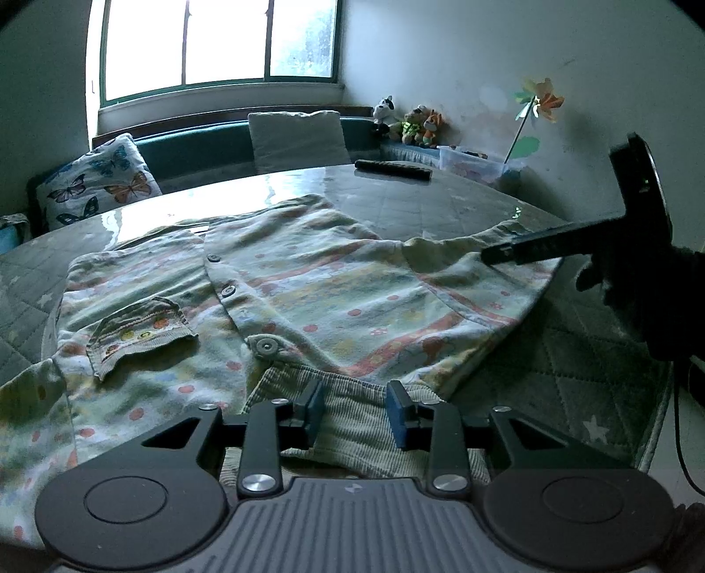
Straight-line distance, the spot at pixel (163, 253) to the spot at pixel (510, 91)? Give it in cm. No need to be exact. roughly 190 cm
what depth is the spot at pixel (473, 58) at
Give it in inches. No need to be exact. roughly 57 in
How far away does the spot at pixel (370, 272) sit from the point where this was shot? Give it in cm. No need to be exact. roughly 28 cm
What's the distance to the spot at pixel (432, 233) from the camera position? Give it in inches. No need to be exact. roughly 15 in
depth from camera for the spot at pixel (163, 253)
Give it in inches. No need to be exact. roughly 12 in
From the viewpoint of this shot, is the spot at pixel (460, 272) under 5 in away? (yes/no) no
